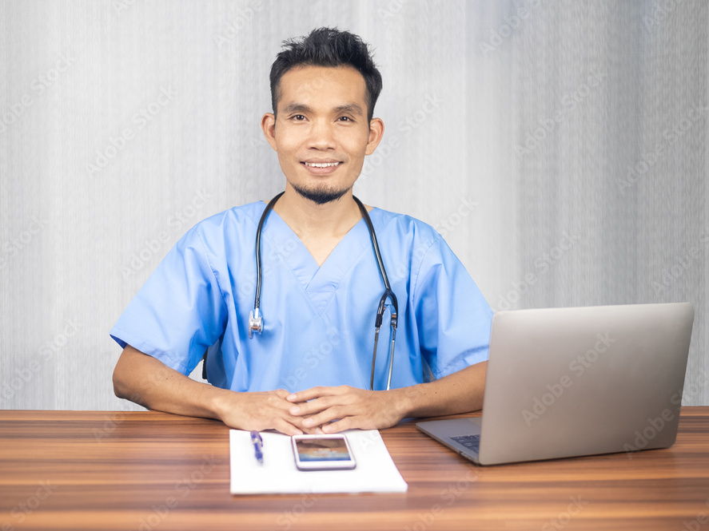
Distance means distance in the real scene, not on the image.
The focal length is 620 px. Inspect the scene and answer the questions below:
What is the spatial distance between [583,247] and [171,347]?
162cm

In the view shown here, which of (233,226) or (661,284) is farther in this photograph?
(661,284)

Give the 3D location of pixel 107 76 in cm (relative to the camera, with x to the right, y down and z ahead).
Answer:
(-87, -67, 216)

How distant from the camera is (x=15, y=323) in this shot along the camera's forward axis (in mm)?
2174

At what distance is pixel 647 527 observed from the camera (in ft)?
2.51

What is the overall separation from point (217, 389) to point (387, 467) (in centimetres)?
41

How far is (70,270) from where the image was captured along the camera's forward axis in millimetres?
2186

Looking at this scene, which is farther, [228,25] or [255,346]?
[228,25]

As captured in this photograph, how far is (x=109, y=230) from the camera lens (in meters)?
2.19

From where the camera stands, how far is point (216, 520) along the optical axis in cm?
75

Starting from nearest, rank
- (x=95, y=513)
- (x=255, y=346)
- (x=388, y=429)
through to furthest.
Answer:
(x=95, y=513) → (x=388, y=429) → (x=255, y=346)

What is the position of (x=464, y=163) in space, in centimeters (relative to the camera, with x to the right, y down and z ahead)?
(41, -38, 230)

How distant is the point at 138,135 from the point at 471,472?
176 cm

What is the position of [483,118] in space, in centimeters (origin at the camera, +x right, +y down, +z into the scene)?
(48, -54, 229)

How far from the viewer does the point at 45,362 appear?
86.4 inches

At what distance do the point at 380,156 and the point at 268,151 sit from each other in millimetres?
406

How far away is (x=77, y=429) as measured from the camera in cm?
107

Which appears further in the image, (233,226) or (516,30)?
(516,30)

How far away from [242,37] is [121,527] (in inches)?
73.3

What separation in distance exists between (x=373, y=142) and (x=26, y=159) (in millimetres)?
1291

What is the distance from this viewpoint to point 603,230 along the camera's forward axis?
2339 millimetres

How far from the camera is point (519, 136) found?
229cm

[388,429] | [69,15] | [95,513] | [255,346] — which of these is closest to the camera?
[95,513]
